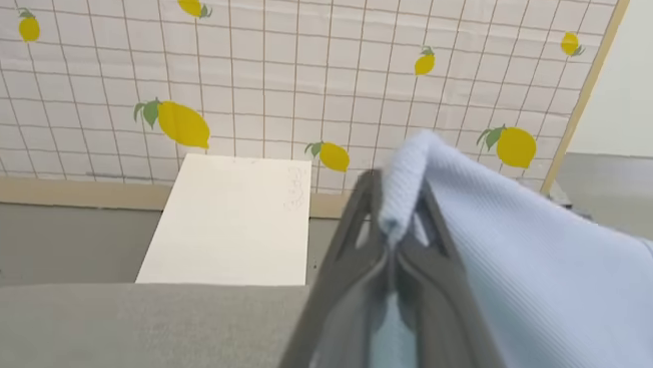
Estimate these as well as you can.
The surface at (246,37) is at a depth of seventy-five centimetres.
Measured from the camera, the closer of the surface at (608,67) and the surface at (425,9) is the surface at (425,9).
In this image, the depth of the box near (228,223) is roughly seventy-seven centimetres.
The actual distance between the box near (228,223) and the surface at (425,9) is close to forty-four centimetres.
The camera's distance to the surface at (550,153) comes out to eighty-nine centimetres.
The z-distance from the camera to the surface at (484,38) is seventy-five centimetres.
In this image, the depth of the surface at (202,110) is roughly eighty-three centimetres.
